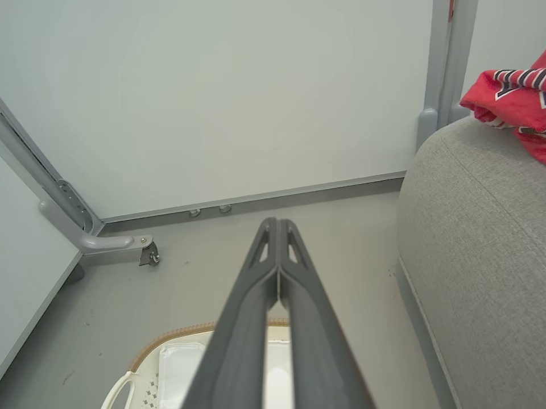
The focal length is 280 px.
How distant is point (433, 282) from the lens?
0.32m

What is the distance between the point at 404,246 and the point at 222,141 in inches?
17.04

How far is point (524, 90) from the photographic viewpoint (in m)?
0.24

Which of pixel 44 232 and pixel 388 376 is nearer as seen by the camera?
pixel 388 376

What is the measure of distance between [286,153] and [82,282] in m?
0.64

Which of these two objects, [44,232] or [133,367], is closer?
[133,367]

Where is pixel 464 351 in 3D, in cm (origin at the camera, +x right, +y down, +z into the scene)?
(18.5, 14.2, 26.4)

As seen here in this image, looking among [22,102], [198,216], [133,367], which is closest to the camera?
[133,367]

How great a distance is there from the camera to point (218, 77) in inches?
21.44

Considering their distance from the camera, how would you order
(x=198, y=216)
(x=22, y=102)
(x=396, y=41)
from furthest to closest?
(x=198, y=216), (x=22, y=102), (x=396, y=41)

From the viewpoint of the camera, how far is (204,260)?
2.257ft

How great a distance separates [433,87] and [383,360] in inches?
20.15

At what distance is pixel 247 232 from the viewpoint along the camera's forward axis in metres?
0.73

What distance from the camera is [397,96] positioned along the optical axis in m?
0.56

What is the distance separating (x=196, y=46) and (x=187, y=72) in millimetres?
51

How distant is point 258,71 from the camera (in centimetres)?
53.7

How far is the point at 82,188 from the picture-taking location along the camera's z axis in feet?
2.38

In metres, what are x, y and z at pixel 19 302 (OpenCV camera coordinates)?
(-0.515, 0.199, 0.534)

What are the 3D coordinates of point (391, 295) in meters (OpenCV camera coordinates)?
(0.219, 0.169, 0.514)

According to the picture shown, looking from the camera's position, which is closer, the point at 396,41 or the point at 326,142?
the point at 396,41

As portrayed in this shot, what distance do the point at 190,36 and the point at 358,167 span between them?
0.45 meters

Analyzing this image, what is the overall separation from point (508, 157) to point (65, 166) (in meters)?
0.86

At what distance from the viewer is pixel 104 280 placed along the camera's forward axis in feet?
2.33
